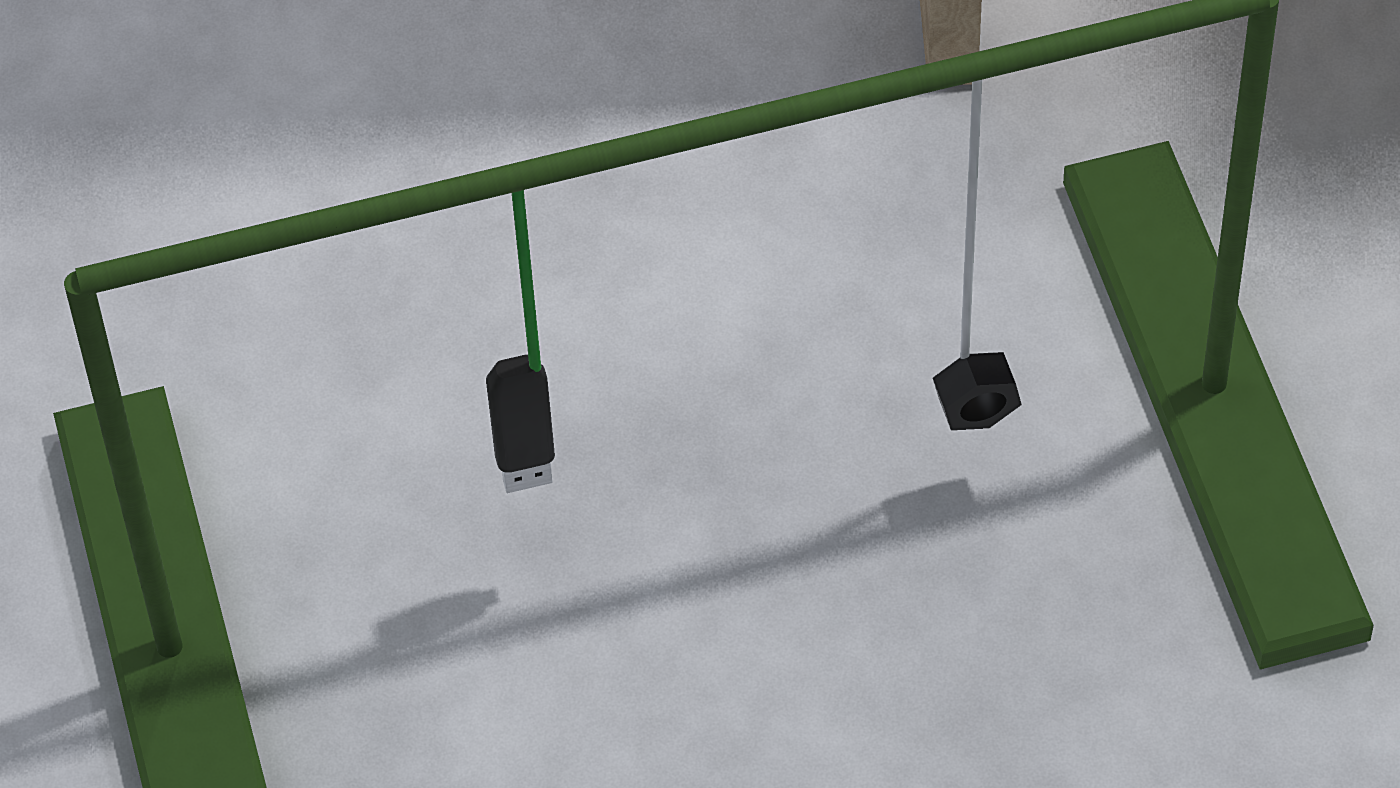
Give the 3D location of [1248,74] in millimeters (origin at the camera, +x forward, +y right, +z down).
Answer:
(1048, 130, -76)

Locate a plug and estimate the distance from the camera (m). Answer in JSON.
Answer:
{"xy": [521, 423], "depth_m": 1.083}

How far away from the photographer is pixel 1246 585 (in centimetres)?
113.0

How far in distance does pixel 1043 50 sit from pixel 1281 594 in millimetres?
185

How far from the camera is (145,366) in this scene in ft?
3.905

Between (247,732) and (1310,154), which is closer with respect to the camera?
(247,732)

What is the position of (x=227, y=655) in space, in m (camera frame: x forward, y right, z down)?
(1.127, -0.121, 0.067)

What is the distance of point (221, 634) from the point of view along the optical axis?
3.709 feet

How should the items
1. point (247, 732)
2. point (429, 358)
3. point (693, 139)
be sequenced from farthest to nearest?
point (429, 358)
point (247, 732)
point (693, 139)

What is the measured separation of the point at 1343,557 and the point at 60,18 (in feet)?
1.301

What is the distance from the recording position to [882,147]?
1.224 meters

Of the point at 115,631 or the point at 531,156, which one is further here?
the point at 531,156

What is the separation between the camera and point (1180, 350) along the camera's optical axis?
117.0 centimetres

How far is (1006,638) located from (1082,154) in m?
0.156

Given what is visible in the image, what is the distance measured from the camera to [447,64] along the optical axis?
1.244 metres

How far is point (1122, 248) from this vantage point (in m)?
1.189

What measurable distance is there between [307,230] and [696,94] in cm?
26.0

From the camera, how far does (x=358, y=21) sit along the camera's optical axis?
1.253 m
